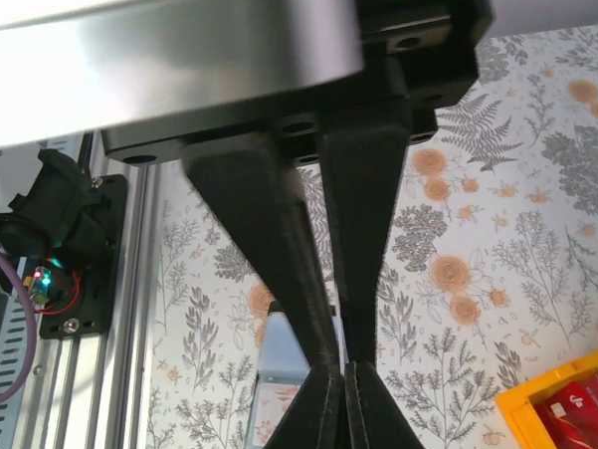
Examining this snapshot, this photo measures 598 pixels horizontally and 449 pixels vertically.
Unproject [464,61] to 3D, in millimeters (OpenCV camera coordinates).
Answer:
(43, -42, 108)

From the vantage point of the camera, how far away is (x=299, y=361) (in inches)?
16.12

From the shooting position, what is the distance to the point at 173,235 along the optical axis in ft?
1.680

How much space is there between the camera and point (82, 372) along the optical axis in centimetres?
44.7

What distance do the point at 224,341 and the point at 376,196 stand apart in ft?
1.238

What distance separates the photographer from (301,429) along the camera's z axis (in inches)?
2.47

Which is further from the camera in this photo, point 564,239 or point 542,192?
point 542,192

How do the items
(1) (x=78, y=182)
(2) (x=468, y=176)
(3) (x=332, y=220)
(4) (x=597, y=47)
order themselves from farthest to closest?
(4) (x=597, y=47), (2) (x=468, y=176), (1) (x=78, y=182), (3) (x=332, y=220)

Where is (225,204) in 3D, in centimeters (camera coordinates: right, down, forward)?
(-1.6, -0.4, 10.0)

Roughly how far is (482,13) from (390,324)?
36.7cm

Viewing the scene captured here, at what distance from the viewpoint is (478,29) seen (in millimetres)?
96

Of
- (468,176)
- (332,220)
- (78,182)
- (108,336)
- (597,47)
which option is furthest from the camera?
(597,47)

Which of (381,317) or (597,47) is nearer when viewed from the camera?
(381,317)

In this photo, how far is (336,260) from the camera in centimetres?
10.7

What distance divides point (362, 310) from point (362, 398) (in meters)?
0.038

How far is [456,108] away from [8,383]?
0.593 m

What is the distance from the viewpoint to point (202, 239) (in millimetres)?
504

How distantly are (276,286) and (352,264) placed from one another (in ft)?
0.065

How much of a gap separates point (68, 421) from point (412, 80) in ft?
1.514

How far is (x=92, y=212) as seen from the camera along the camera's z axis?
20.78 inches

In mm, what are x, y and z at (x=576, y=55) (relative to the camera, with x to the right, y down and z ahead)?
(387, -236, 560)

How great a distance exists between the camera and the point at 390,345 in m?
0.413

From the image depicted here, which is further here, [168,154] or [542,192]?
[542,192]
